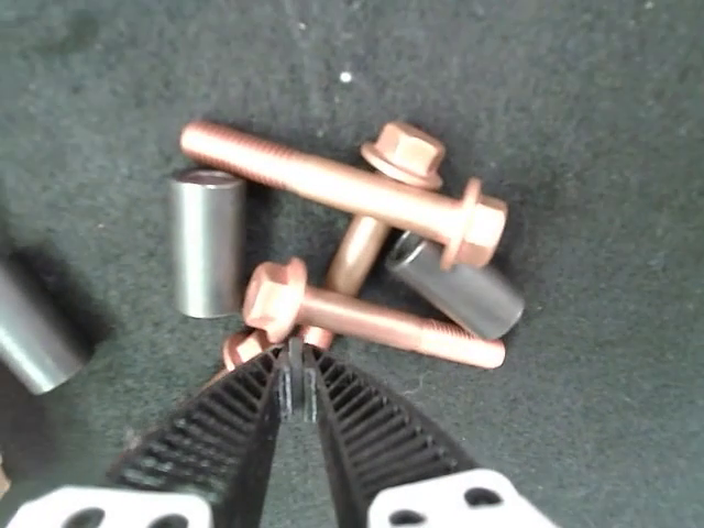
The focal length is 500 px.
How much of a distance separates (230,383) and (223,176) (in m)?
0.061

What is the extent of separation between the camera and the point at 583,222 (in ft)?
0.465

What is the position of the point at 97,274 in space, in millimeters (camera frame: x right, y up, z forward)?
(-85, -4, 165)

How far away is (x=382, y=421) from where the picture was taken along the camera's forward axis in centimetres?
9.7

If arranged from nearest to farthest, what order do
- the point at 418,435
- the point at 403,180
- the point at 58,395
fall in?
the point at 418,435 → the point at 403,180 → the point at 58,395

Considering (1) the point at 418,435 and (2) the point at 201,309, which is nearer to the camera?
(1) the point at 418,435

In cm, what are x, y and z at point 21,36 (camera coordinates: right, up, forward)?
(-9.0, 6.1, 13.4)

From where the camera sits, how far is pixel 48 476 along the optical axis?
0.209 m

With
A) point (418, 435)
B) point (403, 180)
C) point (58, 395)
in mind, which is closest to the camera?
point (418, 435)

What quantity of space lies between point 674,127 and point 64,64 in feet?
0.537

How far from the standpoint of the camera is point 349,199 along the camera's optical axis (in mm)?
133

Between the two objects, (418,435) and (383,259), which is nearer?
(418,435)

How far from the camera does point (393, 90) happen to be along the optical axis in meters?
0.132

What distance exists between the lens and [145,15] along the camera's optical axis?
0.426 feet

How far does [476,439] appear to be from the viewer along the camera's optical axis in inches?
7.06

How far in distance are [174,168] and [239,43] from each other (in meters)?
0.042

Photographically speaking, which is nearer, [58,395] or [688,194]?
[688,194]

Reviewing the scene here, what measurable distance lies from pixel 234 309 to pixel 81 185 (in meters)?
0.060

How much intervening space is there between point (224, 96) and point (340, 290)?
0.210 ft

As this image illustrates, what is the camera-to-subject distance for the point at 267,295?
5.52 inches

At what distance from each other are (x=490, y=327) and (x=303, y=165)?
0.236 feet

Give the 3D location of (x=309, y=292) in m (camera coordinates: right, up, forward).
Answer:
(-0.013, -0.009, 0.146)

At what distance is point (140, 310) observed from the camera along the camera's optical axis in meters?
0.170
